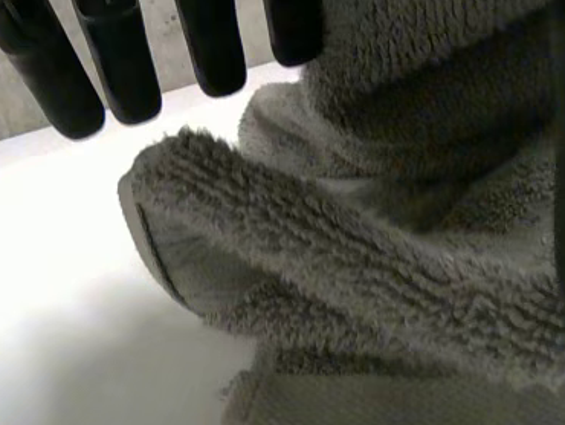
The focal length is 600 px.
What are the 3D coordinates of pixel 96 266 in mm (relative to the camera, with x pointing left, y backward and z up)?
(121, -391, -36)

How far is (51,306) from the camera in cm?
35.8

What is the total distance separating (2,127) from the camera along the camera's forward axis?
61.8 centimetres

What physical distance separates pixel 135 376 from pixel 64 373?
0.124ft

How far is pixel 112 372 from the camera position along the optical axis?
0.306 m

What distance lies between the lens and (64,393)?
0.296 metres

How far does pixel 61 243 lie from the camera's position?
41.8 cm

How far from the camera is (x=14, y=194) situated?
49.2cm

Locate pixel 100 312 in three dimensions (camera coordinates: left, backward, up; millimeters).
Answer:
(106, -350, -59)

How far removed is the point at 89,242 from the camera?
41.8 cm

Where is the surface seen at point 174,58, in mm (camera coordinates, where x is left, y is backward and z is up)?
(124, -702, 177)

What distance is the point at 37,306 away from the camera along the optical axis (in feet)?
1.174

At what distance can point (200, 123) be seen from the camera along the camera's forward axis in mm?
615
